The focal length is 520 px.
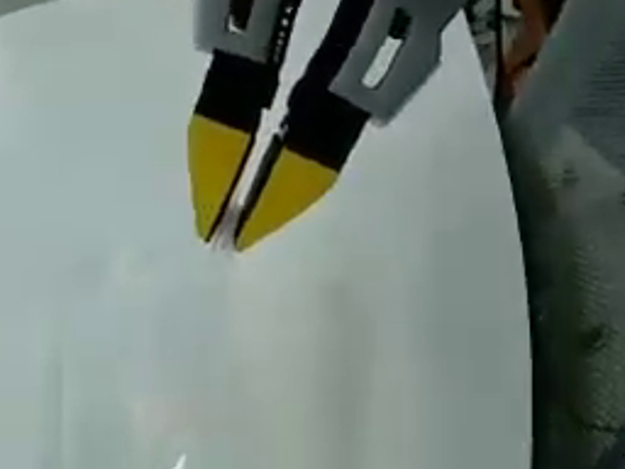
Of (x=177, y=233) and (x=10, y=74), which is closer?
(x=177, y=233)

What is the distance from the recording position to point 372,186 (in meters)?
0.34

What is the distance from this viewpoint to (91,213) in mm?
351

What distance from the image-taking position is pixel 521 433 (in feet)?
0.69

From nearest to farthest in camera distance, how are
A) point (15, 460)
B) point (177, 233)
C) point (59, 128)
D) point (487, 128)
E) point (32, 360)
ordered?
1. point (15, 460)
2. point (32, 360)
3. point (177, 233)
4. point (487, 128)
5. point (59, 128)

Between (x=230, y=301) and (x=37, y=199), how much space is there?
0.21 meters

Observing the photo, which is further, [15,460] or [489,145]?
[489,145]

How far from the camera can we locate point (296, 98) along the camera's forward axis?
0.549ft

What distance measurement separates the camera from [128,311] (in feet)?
0.92

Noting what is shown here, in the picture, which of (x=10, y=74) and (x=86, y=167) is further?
(x=10, y=74)

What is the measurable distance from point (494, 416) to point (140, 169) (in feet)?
0.99

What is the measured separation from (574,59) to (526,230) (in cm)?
12.0

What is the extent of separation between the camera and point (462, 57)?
0.45 m

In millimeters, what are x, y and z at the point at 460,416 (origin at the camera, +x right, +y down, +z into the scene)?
(71, 78, 220)

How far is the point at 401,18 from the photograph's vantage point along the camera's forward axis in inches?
5.96

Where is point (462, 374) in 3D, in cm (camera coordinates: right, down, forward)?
(7.4, 6.3, 23.5)

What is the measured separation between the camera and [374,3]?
14.7 cm

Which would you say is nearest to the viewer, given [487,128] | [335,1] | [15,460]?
[15,460]

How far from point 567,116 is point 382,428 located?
0.769 ft

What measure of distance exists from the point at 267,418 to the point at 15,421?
0.453 feet

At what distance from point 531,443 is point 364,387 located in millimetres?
85

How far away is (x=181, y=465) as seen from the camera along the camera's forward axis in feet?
0.70

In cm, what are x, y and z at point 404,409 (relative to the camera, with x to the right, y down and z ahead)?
(4.5, 7.7, 22.6)
